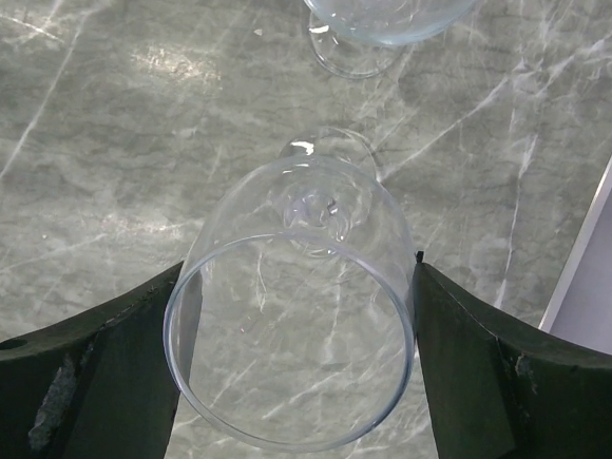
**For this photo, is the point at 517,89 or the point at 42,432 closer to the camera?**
The point at 42,432.

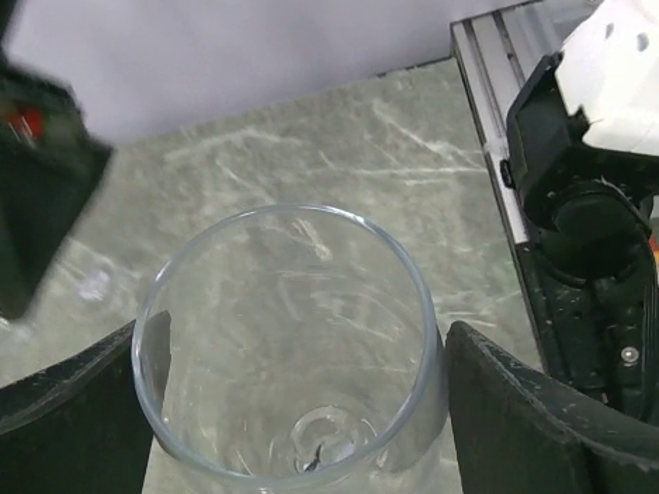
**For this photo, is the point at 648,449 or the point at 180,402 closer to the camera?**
The point at 648,449.

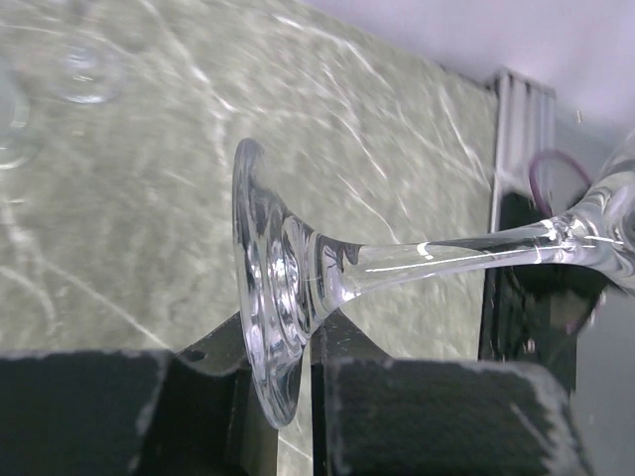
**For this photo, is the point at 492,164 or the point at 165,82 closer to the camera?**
The point at 165,82.

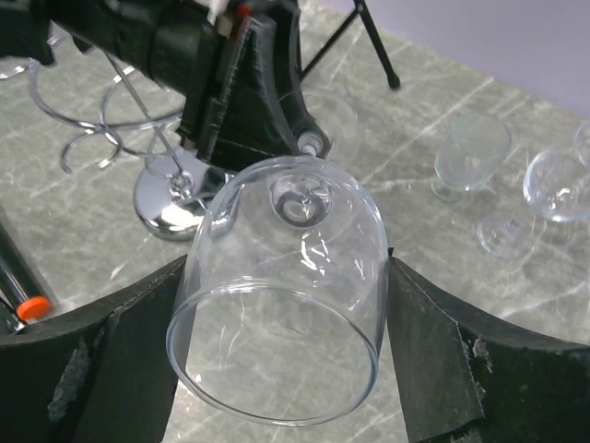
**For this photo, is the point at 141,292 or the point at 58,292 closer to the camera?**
The point at 141,292.

